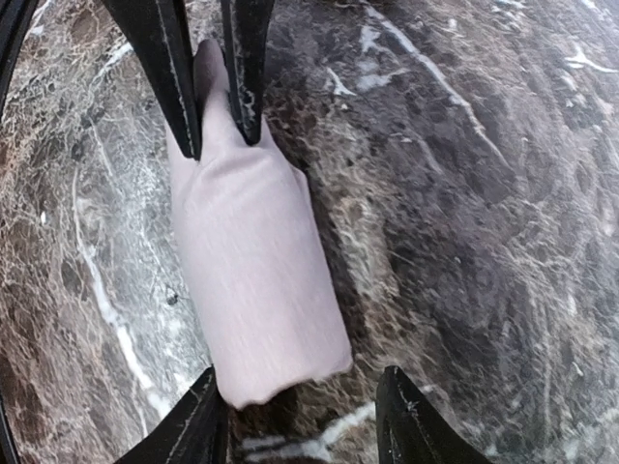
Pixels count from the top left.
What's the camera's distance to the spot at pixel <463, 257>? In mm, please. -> It's 114 mm away.
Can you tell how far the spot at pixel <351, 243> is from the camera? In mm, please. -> Roughly 114 mm from the viewpoint.
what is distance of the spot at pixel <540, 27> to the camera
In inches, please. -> The camera is 6.0 in from the spot at pixel <540, 27>.
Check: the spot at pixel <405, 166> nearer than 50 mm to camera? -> no
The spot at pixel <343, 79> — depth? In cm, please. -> Approximately 13.1 cm.
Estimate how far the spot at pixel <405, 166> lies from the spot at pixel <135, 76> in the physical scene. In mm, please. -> Just about 127 mm.
